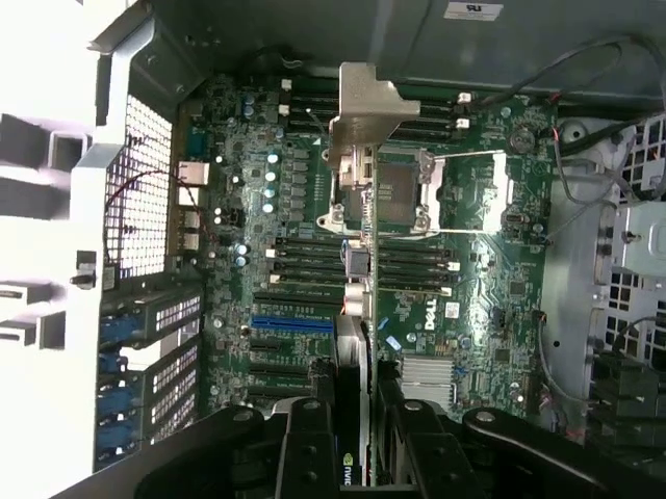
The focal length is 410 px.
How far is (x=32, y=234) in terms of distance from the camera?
361 millimetres

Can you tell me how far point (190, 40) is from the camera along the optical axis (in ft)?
0.838

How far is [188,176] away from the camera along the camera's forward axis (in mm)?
314

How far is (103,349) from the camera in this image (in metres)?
0.229

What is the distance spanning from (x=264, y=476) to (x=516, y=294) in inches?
11.84

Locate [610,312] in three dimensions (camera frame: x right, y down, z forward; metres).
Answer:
(0.238, 0.050, 0.346)

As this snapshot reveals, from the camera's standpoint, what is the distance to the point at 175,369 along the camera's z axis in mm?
292

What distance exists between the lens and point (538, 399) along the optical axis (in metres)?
0.344

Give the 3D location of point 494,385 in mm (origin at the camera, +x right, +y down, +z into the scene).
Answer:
(138, 111, 345)

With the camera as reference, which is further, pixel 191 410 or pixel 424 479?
pixel 191 410

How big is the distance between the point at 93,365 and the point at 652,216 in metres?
0.337

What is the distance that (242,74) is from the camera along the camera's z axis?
1.117ft

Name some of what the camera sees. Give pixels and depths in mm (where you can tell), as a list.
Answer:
- motherboard (490,333): 344 mm
- gpu (359,311)

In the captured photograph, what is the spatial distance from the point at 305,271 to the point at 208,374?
122 mm

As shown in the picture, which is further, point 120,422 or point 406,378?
point 406,378

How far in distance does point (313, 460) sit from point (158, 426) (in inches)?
8.99

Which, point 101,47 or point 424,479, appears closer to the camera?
point 424,479

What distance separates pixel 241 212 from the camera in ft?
1.130
